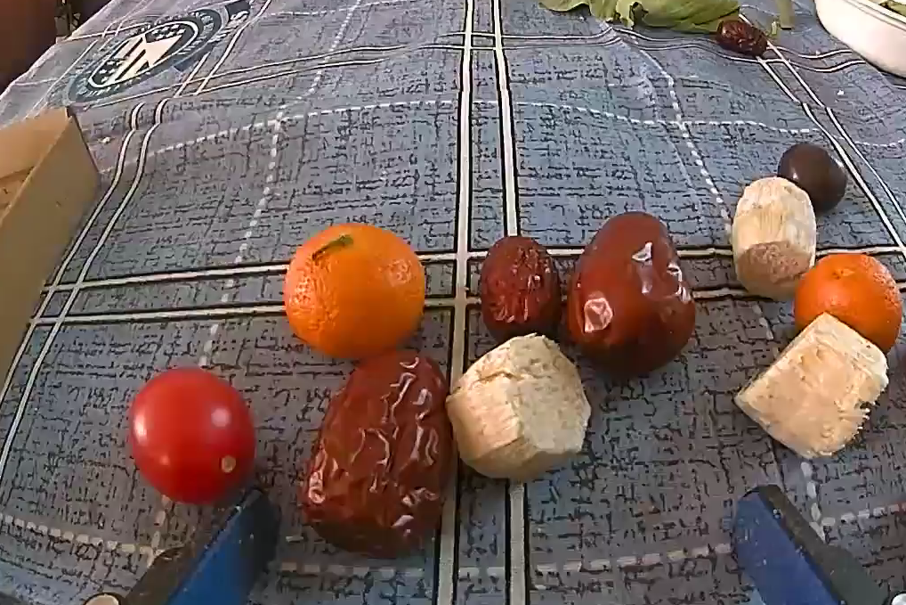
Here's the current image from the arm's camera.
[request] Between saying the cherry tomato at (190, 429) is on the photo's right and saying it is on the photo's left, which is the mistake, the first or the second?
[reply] The first.
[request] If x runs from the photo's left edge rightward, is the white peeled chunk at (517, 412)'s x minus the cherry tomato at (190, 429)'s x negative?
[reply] No.
